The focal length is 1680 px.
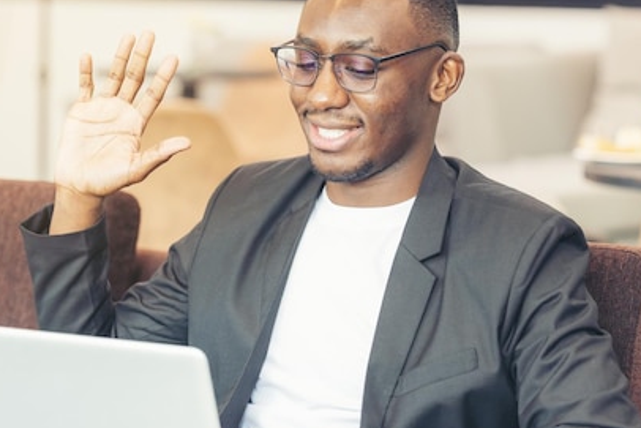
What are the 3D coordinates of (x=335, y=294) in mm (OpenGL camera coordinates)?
(19, -103, -2160)

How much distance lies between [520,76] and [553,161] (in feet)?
1.27

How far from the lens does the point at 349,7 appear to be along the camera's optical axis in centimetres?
209

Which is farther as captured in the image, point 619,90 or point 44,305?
point 619,90

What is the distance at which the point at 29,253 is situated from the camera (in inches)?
88.0

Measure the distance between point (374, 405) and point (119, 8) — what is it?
21.8 ft

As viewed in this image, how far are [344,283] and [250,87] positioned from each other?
506 cm

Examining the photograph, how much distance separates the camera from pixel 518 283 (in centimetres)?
202

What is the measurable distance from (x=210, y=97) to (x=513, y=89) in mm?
1364

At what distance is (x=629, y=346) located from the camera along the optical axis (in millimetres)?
2140

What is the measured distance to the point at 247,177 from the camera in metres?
2.34

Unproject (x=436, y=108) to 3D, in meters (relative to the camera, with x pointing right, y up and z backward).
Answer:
(0.15, 0.14, -2.17)

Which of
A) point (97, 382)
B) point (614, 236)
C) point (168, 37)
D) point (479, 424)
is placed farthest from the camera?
point (168, 37)

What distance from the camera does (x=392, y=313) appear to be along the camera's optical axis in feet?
6.76

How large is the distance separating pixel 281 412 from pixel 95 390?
0.46 m

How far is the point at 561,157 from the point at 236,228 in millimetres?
4984

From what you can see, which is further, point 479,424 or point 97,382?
point 479,424

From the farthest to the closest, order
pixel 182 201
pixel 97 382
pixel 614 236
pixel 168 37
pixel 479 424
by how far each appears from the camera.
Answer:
pixel 168 37, pixel 614 236, pixel 182 201, pixel 479 424, pixel 97 382

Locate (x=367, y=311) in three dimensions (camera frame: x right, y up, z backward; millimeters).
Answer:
(59, -124, -2137)

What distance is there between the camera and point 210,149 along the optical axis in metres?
4.43

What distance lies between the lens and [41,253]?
7.28 ft

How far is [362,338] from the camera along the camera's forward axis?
2.12 metres
